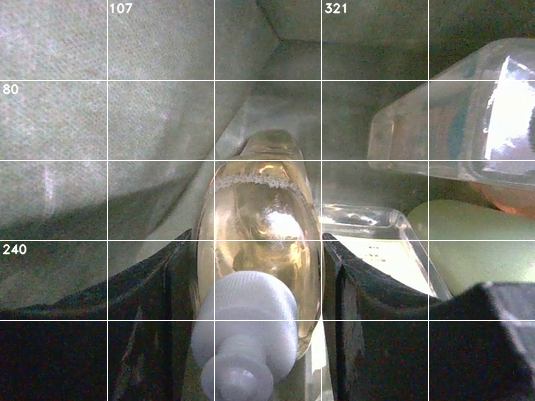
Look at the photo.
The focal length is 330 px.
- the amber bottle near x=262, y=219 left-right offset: 1mm left
